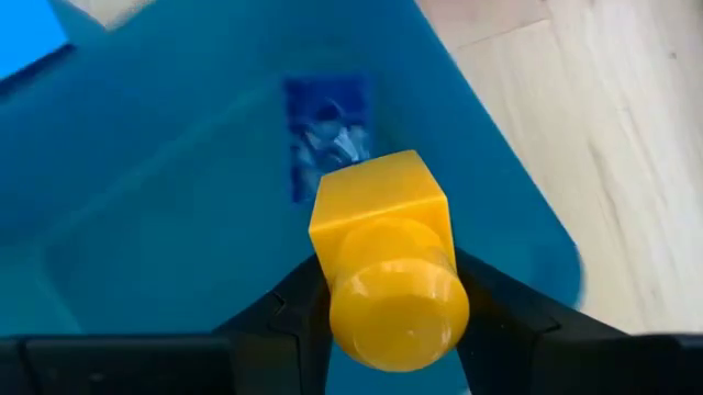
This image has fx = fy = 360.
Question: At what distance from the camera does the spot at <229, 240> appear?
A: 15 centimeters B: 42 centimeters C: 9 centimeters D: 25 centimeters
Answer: A

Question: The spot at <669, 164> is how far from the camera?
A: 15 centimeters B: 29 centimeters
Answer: A

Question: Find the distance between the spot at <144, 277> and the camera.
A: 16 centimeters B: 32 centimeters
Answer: A

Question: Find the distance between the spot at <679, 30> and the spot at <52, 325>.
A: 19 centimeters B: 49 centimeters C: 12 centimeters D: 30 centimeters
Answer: D

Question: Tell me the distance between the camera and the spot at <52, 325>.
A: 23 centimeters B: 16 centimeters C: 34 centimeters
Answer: B

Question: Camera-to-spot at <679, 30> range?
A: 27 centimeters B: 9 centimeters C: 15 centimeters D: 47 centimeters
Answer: C

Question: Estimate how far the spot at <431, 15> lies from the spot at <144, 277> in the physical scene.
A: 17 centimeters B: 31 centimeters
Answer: A

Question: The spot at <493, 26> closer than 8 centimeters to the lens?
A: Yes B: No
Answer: B

